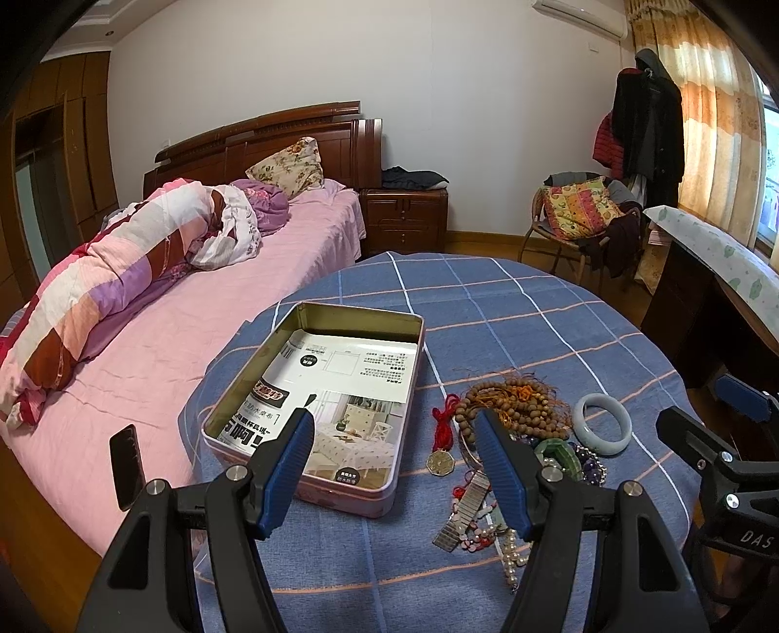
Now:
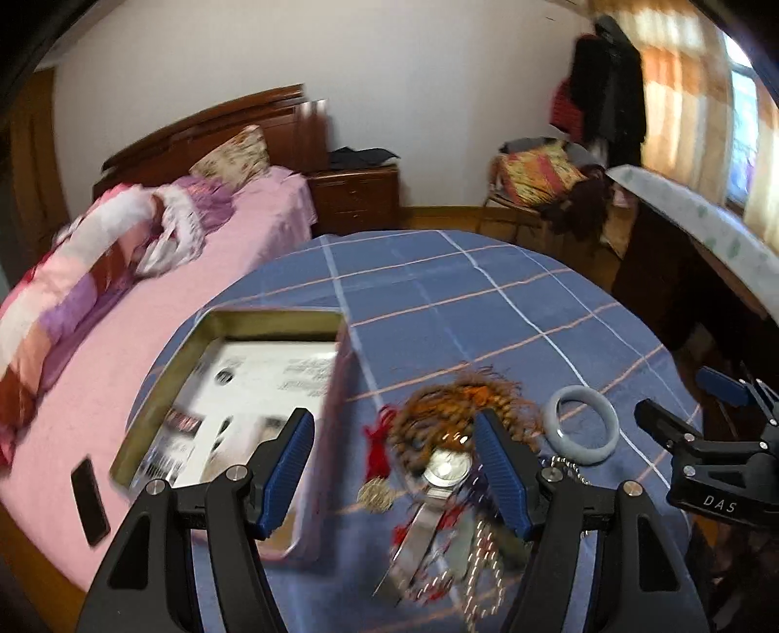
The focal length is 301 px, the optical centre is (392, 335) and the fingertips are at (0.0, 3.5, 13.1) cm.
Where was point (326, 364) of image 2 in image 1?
[402, 358]
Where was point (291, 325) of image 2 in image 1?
[370, 325]
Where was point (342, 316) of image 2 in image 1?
[421, 321]
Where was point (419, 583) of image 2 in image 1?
[471, 533]
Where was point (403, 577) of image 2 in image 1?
[460, 526]
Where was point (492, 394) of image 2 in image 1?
[534, 392]
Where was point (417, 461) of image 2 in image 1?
[474, 438]
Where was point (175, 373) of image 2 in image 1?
[265, 353]
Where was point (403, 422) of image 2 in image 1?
[465, 407]
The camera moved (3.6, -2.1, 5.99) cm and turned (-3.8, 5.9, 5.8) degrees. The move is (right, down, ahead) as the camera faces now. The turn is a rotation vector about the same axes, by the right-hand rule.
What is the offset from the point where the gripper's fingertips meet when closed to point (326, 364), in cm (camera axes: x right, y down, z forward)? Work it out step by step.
Match in image 1: (402, 358)
Lens distortion: small
Corrected for the turn = (402, 358) rotated by (3.8, -5.9, -5.8) degrees = (372, 338)
Parallax in x = 372 − 326 = 46 px
Pixels from centre = 372 − 392 = -20 px
Depth = (focal length × move right − pixels from centre × move ahead) ÷ parallax = (301 × 3.6 − (-20) × 5.99) ÷ 46 = (1083.6 − (-119.8)) ÷ 46 = 1203.4 ÷ 46 = 26.2 cm
Right of the camera = (x − centre x) × depth ÷ focal length = (326 − 392) × 26.2 ÷ 301 = -5.7 cm
Down from the camera = (y − centre y) × depth ÷ focal length = (364 − 335) × 26.2 ÷ 301 = 2.5 cm
From the fingertips = (right, down, depth) − fingertips = (-5.7, 2.5, 26.2) − (0.0, 3.5, 13.1) = (-5.7, -1.0, 13.1) cm
Would the fingertips close on that exact spot? no
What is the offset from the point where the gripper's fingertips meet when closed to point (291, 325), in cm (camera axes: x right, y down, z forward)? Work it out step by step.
Match in image 1: (370, 325)
Lens distortion: too large to triangulate
Depth by eye ≈ 27.1 cm
Right of the camera ≈ -9.5 cm
Down from the camera ≈ -0.9 cm
From the fingertips = (right, down, depth) − fingertips = (-9.5, -0.9, 27.1) − (0.0, 3.5, 13.1) = (-9.5, -4.4, 14.0) cm
Would the fingertips close on that exact spot? no
